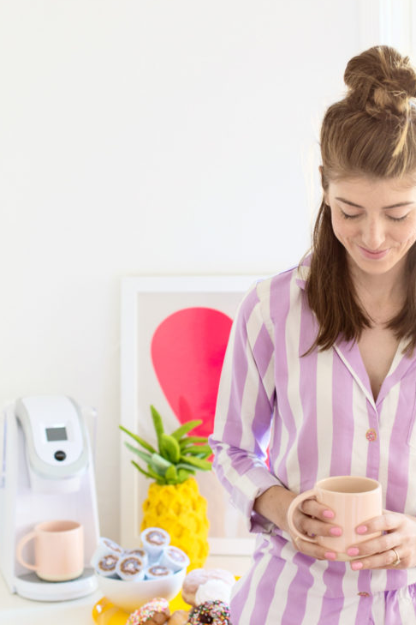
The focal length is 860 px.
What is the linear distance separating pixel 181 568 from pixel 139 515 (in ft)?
1.02

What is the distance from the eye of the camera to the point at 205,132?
5.58 ft

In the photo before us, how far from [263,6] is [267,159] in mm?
291

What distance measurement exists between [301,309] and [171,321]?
642 millimetres

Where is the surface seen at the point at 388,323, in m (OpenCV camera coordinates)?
(0.23, 0.01, 1.08)

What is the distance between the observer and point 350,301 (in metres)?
1.08

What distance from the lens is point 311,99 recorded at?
1.67 metres

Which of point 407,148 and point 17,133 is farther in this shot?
point 17,133

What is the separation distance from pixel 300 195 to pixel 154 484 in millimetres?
620

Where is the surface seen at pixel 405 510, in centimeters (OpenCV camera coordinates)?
(24, 24, 102)

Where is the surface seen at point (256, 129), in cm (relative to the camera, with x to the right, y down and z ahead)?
(9, -35, 169)

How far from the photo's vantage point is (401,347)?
1.05m

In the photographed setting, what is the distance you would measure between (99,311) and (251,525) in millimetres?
772

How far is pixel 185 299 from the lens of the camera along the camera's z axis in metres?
1.71

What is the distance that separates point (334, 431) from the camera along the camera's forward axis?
104cm

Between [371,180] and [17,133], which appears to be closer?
[371,180]

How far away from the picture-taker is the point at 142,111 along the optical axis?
1713 mm

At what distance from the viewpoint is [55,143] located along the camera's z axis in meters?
1.74

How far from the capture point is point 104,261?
174cm

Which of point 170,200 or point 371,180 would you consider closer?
point 371,180

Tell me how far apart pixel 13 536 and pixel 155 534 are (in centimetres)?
25
